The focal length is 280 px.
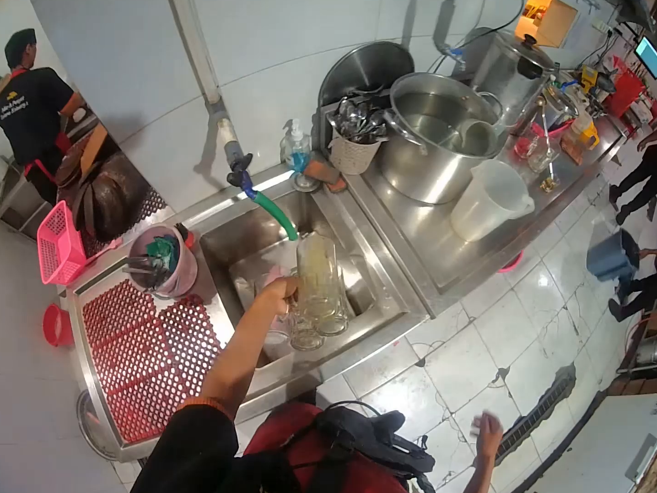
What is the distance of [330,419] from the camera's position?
17.28 inches

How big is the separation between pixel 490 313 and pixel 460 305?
0.23 metres

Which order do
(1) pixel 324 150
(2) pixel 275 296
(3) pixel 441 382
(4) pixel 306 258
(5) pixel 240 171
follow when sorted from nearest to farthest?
(5) pixel 240 171, (2) pixel 275 296, (4) pixel 306 258, (1) pixel 324 150, (3) pixel 441 382

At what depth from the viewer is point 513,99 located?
2.104 feet

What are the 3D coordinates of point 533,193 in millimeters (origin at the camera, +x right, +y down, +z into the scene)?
(752, -199, 825)

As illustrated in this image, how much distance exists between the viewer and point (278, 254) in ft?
3.54

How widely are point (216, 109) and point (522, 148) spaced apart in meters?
1.07

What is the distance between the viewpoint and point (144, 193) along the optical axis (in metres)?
0.78

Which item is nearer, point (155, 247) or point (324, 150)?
point (155, 247)

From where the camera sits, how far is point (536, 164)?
84.6 centimetres

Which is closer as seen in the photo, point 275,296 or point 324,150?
point 275,296

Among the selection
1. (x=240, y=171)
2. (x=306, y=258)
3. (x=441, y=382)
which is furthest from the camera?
(x=441, y=382)

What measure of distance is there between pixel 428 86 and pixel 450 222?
1.321 ft

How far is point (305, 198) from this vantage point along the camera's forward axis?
0.82 metres

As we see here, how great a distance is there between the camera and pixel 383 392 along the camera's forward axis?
138.8cm

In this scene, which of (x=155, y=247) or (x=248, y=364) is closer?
(x=248, y=364)

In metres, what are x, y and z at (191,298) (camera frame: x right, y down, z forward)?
(-0.365, 0.137, 0.677)

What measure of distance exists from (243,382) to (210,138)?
546mm

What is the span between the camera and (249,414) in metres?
0.57

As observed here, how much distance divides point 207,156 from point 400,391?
143.6 cm

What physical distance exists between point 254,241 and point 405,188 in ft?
1.83

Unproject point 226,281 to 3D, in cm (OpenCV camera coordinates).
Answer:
(-36.5, 12.6, 96.1)

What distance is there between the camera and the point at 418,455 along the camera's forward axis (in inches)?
15.51
